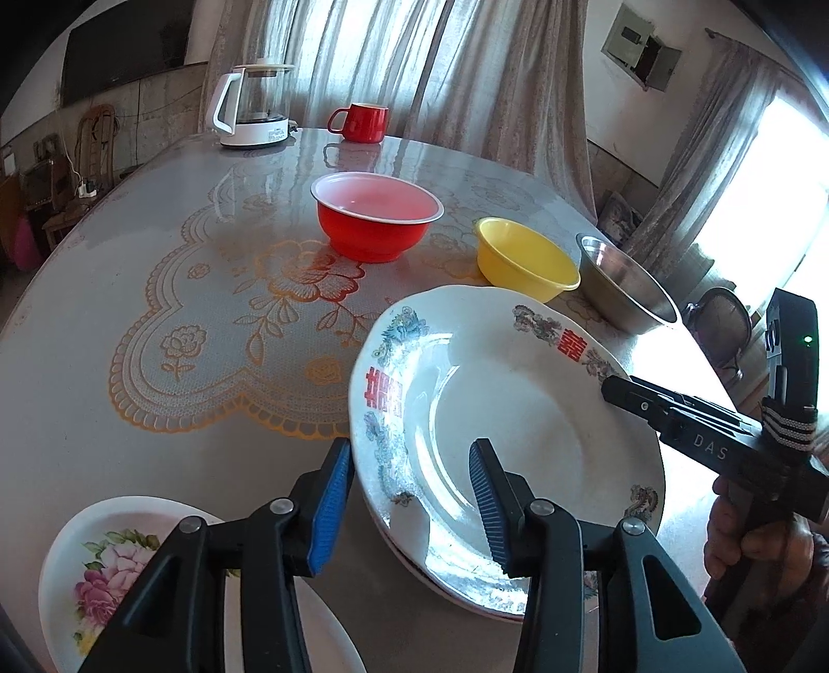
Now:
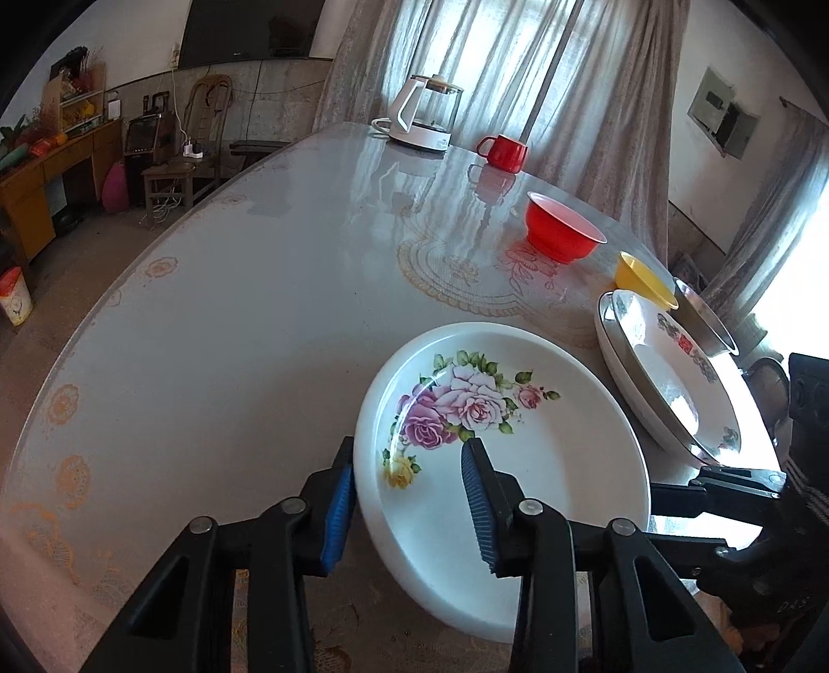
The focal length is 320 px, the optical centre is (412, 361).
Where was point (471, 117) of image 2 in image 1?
[357, 89]
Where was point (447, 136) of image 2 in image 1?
[285, 122]
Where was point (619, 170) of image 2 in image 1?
[527, 116]
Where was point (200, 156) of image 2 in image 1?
[94, 194]
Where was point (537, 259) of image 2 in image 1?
[328, 274]
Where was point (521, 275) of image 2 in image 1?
[278, 320]
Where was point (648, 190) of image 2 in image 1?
[563, 133]
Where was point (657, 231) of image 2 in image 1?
[578, 173]
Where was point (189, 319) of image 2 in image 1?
out of view
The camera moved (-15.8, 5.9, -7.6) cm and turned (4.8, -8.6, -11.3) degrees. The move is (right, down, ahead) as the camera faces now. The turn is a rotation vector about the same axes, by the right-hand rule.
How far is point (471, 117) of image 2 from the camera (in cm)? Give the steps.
Same point in image 1: (357, 89)
Lens distortion: too large to triangulate
Depth by eye ≈ 139.7 cm
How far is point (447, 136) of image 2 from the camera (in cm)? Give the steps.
Same point in image 1: (285, 122)
Lens distortion: too large to triangulate
Depth by eye ≈ 55.7 cm
